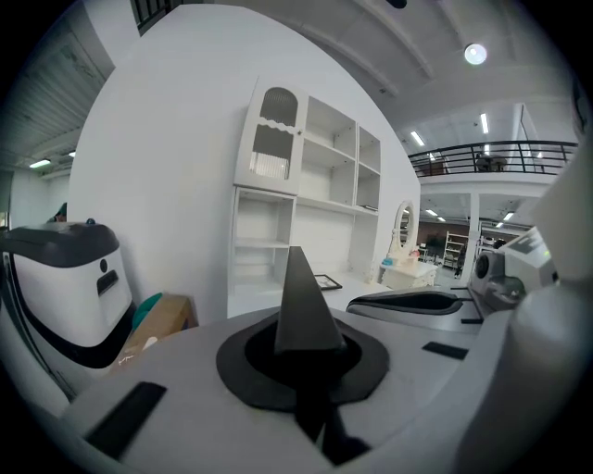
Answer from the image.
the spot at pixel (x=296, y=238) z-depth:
38.4 in
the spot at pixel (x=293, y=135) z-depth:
23.7 in
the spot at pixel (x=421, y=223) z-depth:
176.3 in
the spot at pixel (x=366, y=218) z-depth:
42.5 in
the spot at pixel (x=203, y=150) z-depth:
25.5 in
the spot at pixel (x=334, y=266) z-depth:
45.6 in
